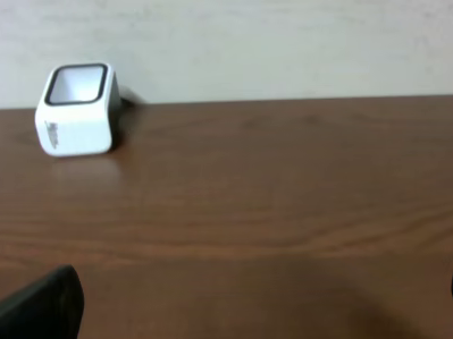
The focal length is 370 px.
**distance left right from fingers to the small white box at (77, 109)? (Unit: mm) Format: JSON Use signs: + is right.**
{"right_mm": -223}

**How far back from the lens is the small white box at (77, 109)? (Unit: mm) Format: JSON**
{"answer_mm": 449}

